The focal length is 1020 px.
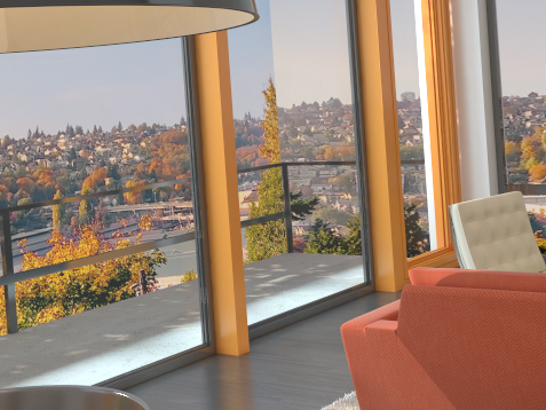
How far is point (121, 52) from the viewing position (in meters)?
5.54

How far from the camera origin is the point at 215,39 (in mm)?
5919

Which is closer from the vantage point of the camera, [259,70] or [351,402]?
[351,402]

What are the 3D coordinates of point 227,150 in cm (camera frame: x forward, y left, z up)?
(601, 27, 32)

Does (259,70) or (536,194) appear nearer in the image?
(259,70)

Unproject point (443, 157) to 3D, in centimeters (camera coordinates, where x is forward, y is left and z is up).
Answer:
(856, -142, 40)

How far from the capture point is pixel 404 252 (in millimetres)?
7835

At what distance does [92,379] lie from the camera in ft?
17.7

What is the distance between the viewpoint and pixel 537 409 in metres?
3.60

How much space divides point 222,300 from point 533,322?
2.90 meters

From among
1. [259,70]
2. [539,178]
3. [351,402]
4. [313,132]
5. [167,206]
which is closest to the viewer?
[351,402]

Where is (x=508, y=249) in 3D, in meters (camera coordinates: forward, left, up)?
(6.10, -1.39, -0.25)

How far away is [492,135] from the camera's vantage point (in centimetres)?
864

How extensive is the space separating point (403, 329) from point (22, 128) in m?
2.24

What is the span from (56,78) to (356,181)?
306cm

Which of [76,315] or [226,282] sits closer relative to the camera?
[76,315]

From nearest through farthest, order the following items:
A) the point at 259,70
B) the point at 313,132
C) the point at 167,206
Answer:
the point at 167,206
the point at 259,70
the point at 313,132

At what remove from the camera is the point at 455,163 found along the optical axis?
857cm

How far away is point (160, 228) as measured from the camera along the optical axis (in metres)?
5.83

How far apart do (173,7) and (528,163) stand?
7.72 m

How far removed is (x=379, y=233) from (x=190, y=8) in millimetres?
6630

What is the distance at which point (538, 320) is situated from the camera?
3.48 metres

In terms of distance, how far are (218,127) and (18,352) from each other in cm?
180
